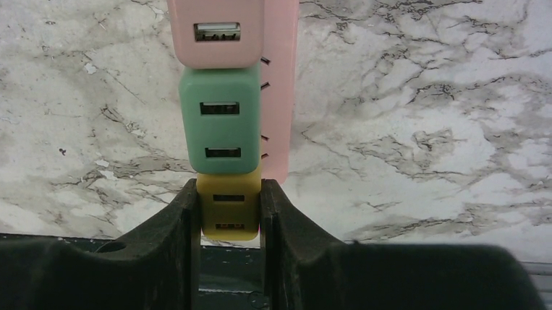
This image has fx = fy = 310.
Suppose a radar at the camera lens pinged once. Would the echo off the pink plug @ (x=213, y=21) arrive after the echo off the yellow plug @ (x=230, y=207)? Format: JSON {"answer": "no"}
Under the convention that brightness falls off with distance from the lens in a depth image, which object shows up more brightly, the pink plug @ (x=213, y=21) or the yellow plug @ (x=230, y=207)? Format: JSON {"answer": "the pink plug"}
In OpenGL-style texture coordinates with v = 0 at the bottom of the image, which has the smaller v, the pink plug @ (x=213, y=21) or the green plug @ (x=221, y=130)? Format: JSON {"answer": "the green plug"}
